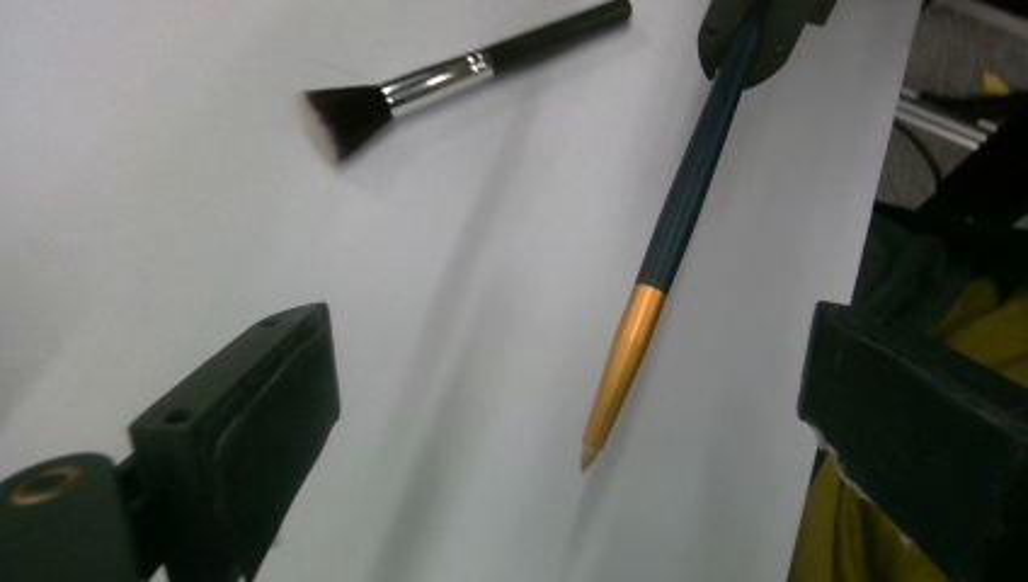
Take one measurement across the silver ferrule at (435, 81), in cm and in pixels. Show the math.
True size: about 4.3 cm
Edges: (388, 101), (487, 61)
Apparent size = sqrt((487 - 388)^2 + (101 - 61)^2) = 107 px
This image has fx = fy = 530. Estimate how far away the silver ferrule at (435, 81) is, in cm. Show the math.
Distance from the camera = focal length * true size / apparent size = 530 * 4.3 / 107 = 21.3 cm
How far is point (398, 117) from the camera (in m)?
0.21
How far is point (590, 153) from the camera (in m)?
0.21
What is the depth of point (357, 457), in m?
0.17
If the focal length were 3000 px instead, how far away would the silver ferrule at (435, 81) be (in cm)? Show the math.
Distance from the camera = focal length * true size / apparent size = 3000 * 4.3 / 107 = 120.6 cm
